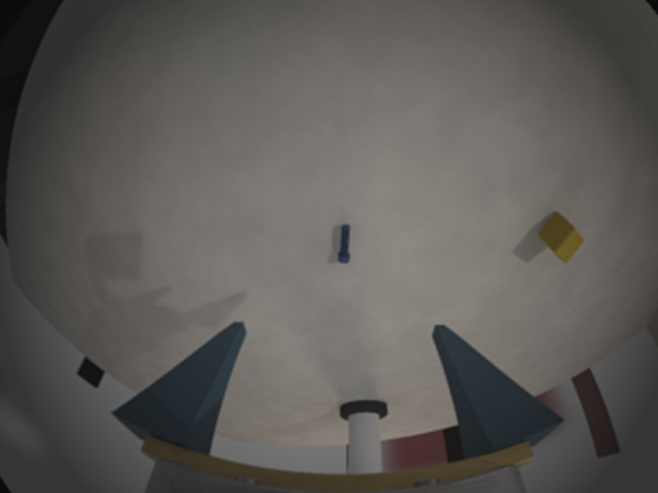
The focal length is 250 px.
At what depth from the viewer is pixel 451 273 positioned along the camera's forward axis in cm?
19.6

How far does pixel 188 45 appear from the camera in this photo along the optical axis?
10.2 cm

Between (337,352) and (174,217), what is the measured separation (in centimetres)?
22.3

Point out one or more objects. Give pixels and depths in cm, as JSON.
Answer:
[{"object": "bolt", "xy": [344, 245], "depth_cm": 17.6}, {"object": "block", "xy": [560, 237], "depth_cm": 13.9}]

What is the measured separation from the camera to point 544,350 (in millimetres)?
288

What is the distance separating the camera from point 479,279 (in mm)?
199

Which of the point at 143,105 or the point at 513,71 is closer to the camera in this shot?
the point at 513,71

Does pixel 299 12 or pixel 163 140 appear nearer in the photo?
pixel 299 12

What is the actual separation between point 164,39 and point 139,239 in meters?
0.17

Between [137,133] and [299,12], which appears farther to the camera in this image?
[137,133]

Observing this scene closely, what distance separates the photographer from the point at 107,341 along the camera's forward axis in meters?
0.35

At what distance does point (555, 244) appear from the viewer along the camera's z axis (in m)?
0.14

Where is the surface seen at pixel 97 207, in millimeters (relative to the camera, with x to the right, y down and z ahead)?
(-229, -42, 170)

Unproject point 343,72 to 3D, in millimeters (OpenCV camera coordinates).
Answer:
(7, -97, 116)

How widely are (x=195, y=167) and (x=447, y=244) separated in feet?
0.64

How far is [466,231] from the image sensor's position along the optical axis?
0.17 m

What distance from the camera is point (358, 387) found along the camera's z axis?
13.31 inches

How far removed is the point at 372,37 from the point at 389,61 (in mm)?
17
